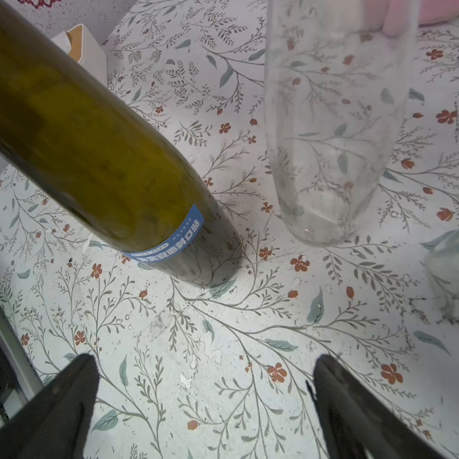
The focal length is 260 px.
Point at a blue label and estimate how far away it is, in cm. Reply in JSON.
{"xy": [173, 238], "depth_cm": 16.1}
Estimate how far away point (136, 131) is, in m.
0.13
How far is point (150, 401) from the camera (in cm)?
26.2
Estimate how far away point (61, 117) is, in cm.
10.6
